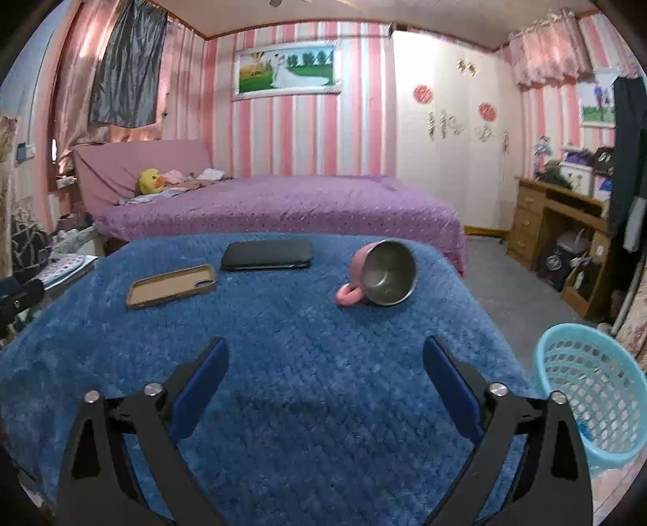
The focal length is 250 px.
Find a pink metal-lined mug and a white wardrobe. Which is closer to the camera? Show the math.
Pink metal-lined mug: pixel (383, 272), depth ≈ 31.7 cm
White wardrobe: pixel (459, 150), depth ≈ 202.1 cm
Comparison: 31.7 < 202.1
Answer: pink metal-lined mug
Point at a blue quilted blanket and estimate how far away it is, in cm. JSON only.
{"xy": [326, 422], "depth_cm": 15.9}
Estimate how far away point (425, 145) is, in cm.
204.7
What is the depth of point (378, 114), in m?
2.463
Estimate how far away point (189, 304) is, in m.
0.299
